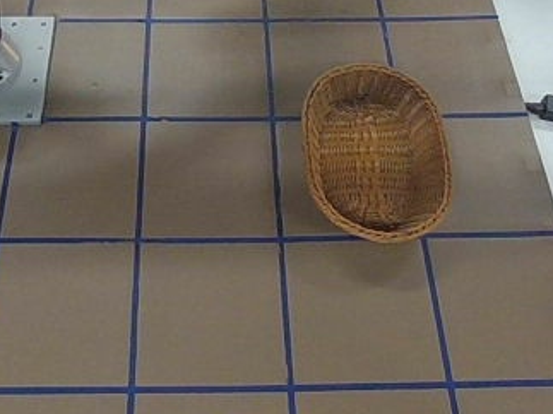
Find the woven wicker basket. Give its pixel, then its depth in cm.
(377, 147), 112.7 cm
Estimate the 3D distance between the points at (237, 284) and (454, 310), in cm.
34.6
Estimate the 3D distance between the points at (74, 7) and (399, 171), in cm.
72.8
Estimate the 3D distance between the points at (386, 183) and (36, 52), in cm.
70.8
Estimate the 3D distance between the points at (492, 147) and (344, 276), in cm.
37.9
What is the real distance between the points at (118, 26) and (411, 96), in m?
0.593
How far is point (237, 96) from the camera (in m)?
1.212
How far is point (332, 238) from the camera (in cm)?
106.1
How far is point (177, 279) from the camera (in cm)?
102.9
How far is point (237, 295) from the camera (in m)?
1.017
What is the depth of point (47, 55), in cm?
125.1
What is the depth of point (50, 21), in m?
1.290
